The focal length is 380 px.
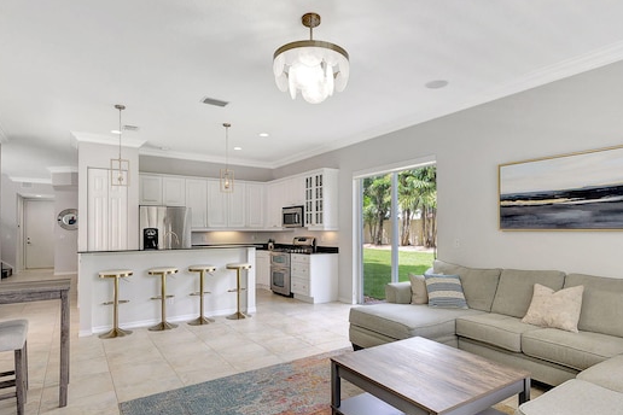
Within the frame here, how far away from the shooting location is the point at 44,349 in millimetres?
4089

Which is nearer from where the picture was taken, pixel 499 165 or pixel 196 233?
pixel 499 165

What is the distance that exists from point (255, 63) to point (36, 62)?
76.0 inches

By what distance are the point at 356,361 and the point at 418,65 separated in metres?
2.61

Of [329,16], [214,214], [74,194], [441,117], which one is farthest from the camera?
[74,194]

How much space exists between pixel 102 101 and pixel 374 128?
11.7 feet

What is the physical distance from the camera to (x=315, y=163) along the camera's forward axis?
23.6 feet

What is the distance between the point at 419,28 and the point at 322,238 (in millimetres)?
4555

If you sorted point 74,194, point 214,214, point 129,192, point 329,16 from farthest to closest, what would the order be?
1. point 74,194
2. point 214,214
3. point 129,192
4. point 329,16

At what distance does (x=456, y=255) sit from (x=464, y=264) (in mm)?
142

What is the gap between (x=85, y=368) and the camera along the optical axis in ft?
11.5

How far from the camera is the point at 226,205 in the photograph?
7.92m

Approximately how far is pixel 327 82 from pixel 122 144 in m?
4.83

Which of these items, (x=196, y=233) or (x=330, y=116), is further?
(x=196, y=233)

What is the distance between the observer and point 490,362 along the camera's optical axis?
239 centimetres

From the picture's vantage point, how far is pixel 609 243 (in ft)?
10.3

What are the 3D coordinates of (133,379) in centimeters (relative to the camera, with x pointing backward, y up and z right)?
(-323, -147, -152)

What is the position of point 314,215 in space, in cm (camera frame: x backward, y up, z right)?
(-669, -14, 6)

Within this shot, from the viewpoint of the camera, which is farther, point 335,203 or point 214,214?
point 214,214

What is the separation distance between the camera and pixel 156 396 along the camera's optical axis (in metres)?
2.89

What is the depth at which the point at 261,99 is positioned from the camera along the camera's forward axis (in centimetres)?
440

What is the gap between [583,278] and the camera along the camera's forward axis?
3.14m

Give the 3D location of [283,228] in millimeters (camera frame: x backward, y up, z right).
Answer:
(-7757, -437, -577)
